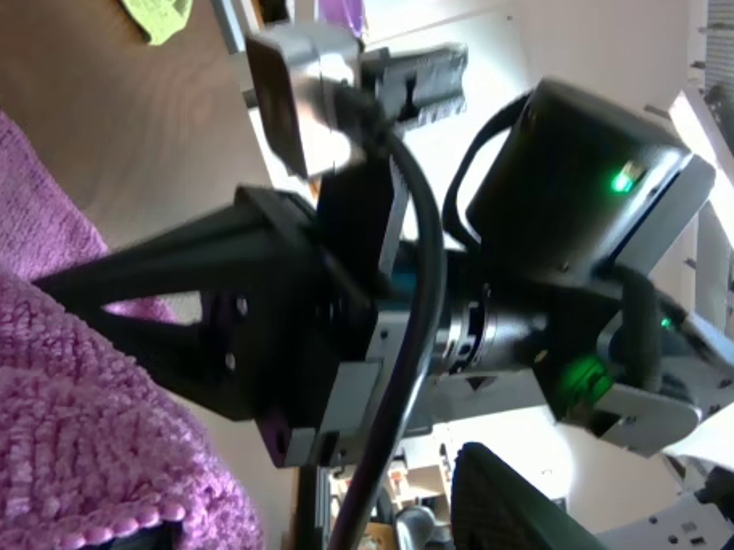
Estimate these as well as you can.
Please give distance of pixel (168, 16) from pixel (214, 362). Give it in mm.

400 mm

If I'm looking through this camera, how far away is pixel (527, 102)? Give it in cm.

19.2 cm

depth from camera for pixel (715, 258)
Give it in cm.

307.6 cm

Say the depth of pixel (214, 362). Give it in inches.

7.0 in

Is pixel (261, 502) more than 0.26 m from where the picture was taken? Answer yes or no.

yes

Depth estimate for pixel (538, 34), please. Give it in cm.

324.8 cm

